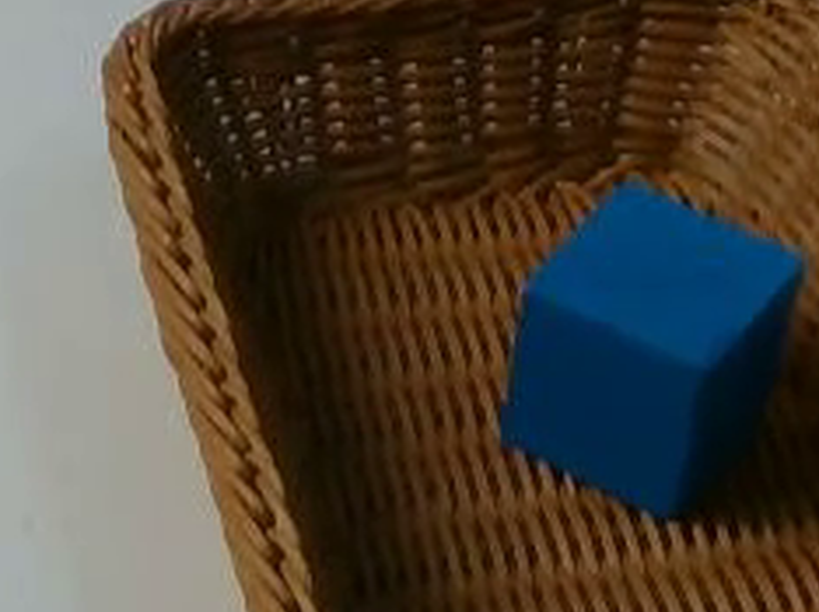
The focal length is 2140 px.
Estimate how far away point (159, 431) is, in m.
0.564
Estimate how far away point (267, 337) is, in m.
0.572
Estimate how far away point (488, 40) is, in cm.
59.2
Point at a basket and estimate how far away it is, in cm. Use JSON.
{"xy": [201, 407], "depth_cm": 47.9}
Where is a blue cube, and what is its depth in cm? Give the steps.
Location: (652, 344)
Edges: (586, 484), (701, 214)
Apparent size = √((701 − 586)² + (484 − 214)²) = 293 px
True size ≈ 7.0 cm
Distance = focal length × true size / apparent size = 2140 × 7.0 / 293 = 51.1 cm
